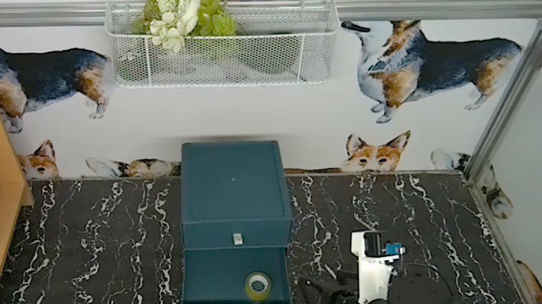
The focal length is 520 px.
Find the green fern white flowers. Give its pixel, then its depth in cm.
(180, 8), 80.4 cm
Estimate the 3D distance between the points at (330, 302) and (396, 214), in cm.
59.3
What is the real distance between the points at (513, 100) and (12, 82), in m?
1.048
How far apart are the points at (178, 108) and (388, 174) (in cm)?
52.9
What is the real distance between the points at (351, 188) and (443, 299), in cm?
71.1
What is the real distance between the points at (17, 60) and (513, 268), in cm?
112.8
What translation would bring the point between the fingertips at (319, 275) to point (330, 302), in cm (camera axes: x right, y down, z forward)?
-0.7, 2.4, -9.2
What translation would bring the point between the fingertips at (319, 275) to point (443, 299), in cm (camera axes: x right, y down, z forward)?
8.5, 0.3, -20.6
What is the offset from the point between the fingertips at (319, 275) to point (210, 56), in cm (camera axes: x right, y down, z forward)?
-15.7, -36.0, 13.5
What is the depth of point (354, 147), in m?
1.231
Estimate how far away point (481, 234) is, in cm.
113.0
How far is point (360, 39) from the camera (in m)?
1.023
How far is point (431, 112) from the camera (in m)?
1.154
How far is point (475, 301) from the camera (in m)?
1.021
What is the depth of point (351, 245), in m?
0.666
